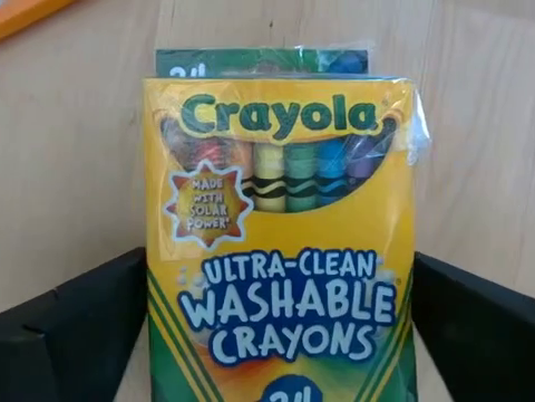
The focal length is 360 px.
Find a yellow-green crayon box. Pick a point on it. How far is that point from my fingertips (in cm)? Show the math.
Where the fingertips would meet: pixel (278, 267), depth ~ 11.0 cm
Yellow-green crayon box: pixel (280, 223), depth ~ 8.5 cm
Forward = object depth - fingertip depth = 8.5 - 11.0 = -2.5 cm
Right of the fingertips ~ -0.2 cm
Down from the fingertips ~ -1.4 cm
Distance = sqrt(forward**2 + right**2 + down**2) = sqrt((-2.5)**2 + (-0.2)**2 + (-1.4)**2) = 2.9 cm
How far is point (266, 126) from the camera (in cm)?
8.4
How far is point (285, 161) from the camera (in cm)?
8.5
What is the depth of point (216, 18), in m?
0.119
